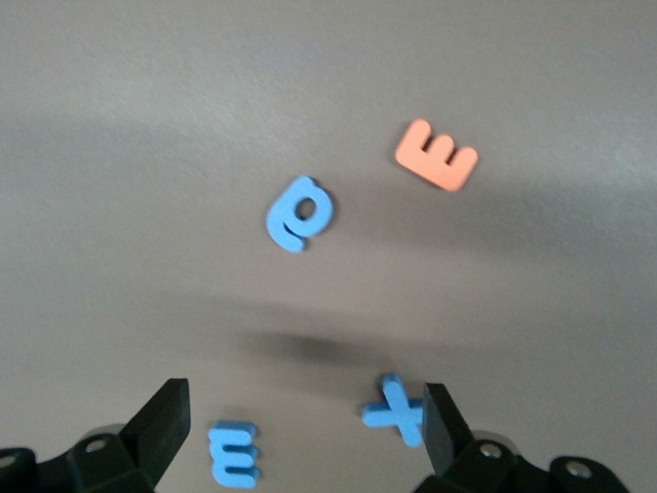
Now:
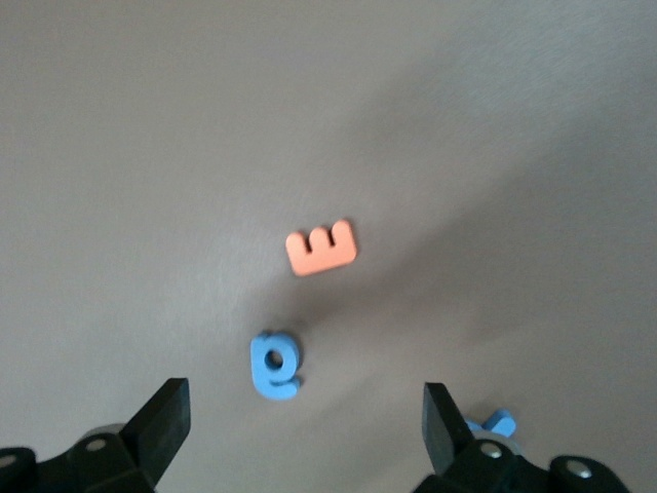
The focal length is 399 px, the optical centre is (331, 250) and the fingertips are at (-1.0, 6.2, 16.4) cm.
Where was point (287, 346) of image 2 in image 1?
[326, 209]
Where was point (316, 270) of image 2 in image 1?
[413, 171]
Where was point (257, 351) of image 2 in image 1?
[296, 190]
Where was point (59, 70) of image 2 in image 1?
out of view
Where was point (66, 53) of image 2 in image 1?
out of view
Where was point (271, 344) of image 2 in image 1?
[315, 195]
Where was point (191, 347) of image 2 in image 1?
[232, 132]
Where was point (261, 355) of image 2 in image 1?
[296, 196]
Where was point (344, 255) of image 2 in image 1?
[448, 180]
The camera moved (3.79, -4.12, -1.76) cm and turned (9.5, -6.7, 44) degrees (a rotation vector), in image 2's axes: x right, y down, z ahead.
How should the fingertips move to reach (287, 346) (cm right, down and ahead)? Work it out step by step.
Match in image 1: (326, 209)
Lens distortion: small
Without the rotation = (326, 209) rotated by (-9.5, 6.7, -44) degrees = (366, 267)
Shift in x = 366 - 287 = 79 px
Pixels from centre = 366 - 331 = 35 px
Depth = (focal length × move right - pixels from centre × move ahead) / shift = (399 × 3.79 - 35 × (-1.76)) / 79 = (1512.21 - (-61.6)) / 79 = 1573.81 / 79 = 19.9 cm
Right of the camera = (x - centre x) × depth / focal length = (287 - 331) × 19.9 / 399 = -2.2 cm
Down from the camera = (y - centre y) × depth / focal length = (346 - 250) × 19.9 / 399 = 4.8 cm
Offset = (right, down, depth) - fingertips = (-2.2, 4.8, 19.9) - (-1.0, 6.2, 16.4) = (-1.2, -1.4, 3.5) cm
Would the fingertips close on that exact spot? no
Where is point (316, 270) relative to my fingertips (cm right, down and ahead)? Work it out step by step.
Match in image 1: (413, 171)
Lens distortion: small
Without the rotation = (413, 171) rotated by (-9.5, 6.7, -44) degrees = (401, 180)
Shift in y = 180 - 270 = -90 px
Pixels from centre = 180 - 250 = -70 px
Depth = (focal length × move down - pixels from centre × move ahead) / shift = (399 × (-4.12) - (-70) × (-1.76)) / (-90) = (-1643.88 - 123.2) / (-90) = -1767.08 / (-90) = 19.6 cm
Right of the camera = (x - centre x) × depth / focal length = (316 - 331) × 19.6 / 399 = -0.7 cm
Down from the camera = (y - centre y) × depth / focal length = (270 - 250) × 19.6 / 399 = 1.0 cm
Offset = (right, down, depth) - fingertips = (-0.7, 1.0, 19.6) - (-1.0, 6.2, 16.4) = (0.3, -5.2, 3.2) cm
Would the fingertips close on that exact spot? no
